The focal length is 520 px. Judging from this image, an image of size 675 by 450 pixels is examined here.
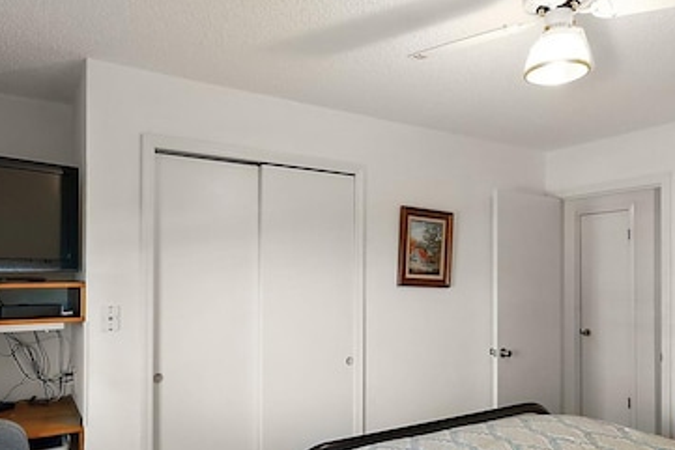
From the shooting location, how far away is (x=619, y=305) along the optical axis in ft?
12.0

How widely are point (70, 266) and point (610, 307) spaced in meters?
3.46

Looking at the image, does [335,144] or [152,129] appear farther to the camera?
[335,144]

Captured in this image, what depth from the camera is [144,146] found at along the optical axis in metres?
2.54

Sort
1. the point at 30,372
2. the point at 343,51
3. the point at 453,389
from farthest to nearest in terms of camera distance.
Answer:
1. the point at 453,389
2. the point at 30,372
3. the point at 343,51

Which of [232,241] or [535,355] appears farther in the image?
[535,355]

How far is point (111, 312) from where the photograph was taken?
2.38 meters

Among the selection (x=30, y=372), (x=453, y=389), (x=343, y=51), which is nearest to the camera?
(x=343, y=51)

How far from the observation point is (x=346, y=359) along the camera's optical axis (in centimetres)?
307

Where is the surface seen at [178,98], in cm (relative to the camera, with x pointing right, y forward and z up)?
(-78, 266, 61)

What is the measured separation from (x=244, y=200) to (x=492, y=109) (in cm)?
151

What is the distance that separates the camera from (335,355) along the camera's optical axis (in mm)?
3036

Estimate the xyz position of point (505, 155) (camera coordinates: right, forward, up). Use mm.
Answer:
(1219, 3892, 484)

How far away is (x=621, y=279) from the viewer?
12.0 feet

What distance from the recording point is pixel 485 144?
12.4 feet

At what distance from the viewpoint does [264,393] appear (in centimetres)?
281

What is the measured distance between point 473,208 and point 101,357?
2.54 metres

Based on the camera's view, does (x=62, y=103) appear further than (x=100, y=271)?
Yes

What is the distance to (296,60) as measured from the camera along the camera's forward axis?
8.01ft

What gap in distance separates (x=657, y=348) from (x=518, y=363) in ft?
2.90

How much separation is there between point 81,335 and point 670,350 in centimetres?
339

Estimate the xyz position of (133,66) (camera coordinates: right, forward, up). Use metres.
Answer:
(-0.95, 2.53, 0.73)

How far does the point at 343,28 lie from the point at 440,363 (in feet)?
7.28
